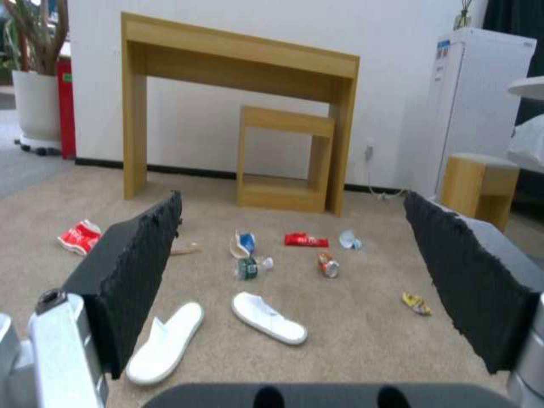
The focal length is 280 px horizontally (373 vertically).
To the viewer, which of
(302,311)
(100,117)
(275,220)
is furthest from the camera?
(100,117)

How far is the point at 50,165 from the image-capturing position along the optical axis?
6.585ft

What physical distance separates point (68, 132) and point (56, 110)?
19.7cm

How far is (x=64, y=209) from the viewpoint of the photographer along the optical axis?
1.405 m

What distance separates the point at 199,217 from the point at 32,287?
2.496 feet

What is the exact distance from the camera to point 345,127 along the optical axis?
1.740 m

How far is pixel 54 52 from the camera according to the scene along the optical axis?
2.275m

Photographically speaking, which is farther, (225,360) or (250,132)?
(250,132)

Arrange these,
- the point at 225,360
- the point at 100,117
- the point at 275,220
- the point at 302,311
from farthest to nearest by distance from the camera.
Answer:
the point at 100,117 > the point at 275,220 > the point at 302,311 > the point at 225,360

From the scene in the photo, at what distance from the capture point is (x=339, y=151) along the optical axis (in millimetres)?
1807

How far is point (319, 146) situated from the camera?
1.940 metres

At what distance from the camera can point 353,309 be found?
1.000 m

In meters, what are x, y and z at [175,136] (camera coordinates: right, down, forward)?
(-0.796, -0.404, 2.205)

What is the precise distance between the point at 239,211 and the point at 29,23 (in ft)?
6.954

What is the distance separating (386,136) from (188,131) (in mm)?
1732

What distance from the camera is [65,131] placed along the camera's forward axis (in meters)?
2.173

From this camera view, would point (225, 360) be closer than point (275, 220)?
Yes

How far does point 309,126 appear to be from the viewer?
1.746 metres

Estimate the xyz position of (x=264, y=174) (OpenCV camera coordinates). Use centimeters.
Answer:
(-8.3, -18.2, 235.3)

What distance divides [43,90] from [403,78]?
2.969 meters

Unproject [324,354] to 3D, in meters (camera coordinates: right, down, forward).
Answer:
(0.147, 0.331, 0.798)

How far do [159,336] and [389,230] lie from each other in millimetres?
1476

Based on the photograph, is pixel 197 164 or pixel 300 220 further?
pixel 197 164
